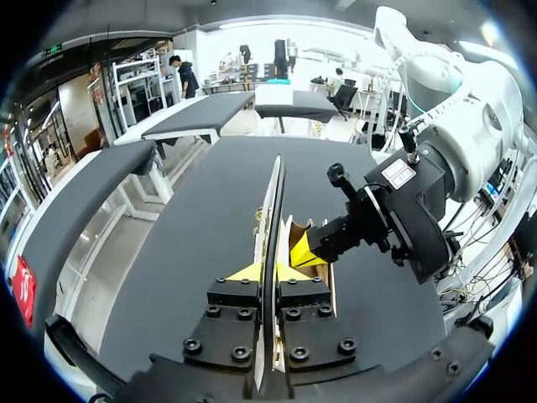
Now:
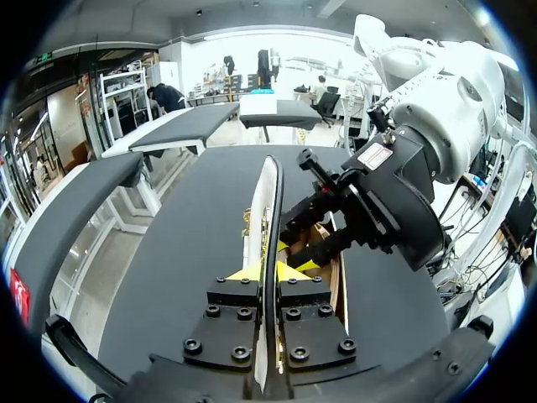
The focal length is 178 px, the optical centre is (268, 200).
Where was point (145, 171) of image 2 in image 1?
[157, 159]
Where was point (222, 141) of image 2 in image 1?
[237, 130]
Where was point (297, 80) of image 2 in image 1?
[314, 71]
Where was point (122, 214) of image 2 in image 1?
[133, 200]
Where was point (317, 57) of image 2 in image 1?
[335, 49]
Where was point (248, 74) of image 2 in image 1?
[265, 63]
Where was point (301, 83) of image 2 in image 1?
[318, 74]
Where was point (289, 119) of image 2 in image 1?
[306, 111]
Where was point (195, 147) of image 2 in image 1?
[208, 136]
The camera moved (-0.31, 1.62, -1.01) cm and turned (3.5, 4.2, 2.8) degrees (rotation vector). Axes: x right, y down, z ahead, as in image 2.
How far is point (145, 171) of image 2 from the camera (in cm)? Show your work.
Same point in image 1: (157, 159)
Lens distortion: too large to triangulate
Estimated depth ≈ 97.9 cm
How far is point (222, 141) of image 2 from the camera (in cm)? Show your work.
Same point in image 1: (237, 130)
Lens distortion: small
Without the rotation = (237, 130) rotated by (-3.5, -4.2, -2.8) degrees = (221, 143)
Disparity in y = 143 − 141 = 2 px, too small to triangulate
Estimated depth ≈ 312.4 cm
